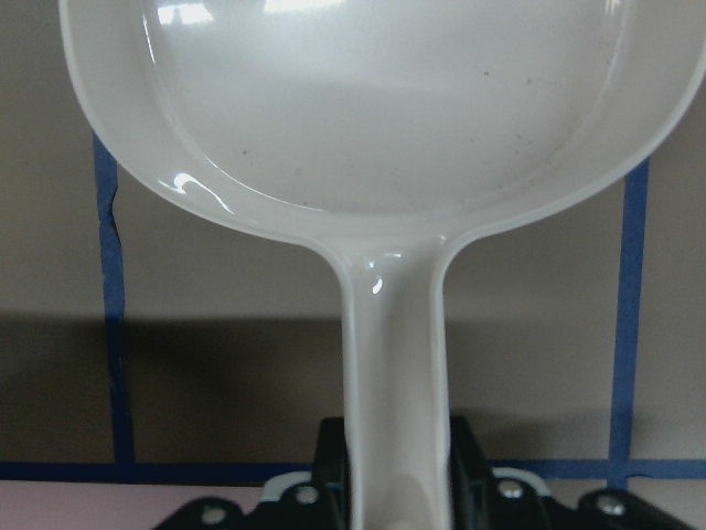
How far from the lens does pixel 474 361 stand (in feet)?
0.785

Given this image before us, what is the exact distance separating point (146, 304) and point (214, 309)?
3.2 cm

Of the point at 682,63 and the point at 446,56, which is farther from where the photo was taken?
the point at 446,56

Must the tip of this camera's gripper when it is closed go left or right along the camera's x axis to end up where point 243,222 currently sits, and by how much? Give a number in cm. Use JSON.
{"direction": "left", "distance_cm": 5.2}

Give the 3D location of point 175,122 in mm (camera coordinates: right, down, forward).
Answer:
(-78, -62, 224)

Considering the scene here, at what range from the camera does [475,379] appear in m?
0.240

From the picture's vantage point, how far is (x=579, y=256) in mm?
233

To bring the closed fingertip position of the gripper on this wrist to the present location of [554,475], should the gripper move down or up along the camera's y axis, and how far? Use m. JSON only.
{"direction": "down", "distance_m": 0.042}

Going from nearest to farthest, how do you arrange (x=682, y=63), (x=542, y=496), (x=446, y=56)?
(x=542, y=496) → (x=682, y=63) → (x=446, y=56)

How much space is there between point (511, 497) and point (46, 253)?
22.7 cm

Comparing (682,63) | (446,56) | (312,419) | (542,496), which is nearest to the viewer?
(542,496)

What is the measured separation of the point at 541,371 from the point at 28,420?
248 millimetres

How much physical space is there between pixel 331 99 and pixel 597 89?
0.369 feet

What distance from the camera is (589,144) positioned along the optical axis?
0.694ft

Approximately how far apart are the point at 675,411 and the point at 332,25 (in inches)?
9.22

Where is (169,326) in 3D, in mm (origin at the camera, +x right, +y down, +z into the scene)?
(-88, 29, 242)

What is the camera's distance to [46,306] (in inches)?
9.55

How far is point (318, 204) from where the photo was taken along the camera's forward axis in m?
0.224

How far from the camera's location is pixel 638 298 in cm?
23.4

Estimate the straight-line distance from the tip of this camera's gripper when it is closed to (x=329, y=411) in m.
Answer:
0.088

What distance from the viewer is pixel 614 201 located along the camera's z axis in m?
0.229

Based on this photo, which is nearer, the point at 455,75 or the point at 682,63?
the point at 682,63

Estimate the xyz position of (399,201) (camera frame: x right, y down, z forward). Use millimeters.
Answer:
(19, -27, 222)

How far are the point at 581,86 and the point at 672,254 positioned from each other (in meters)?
0.086

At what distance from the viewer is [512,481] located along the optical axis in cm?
11.5

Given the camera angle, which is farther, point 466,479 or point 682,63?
point 682,63

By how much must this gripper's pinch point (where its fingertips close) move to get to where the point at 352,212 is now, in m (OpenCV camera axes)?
(-0.013, -0.080, 0.063)
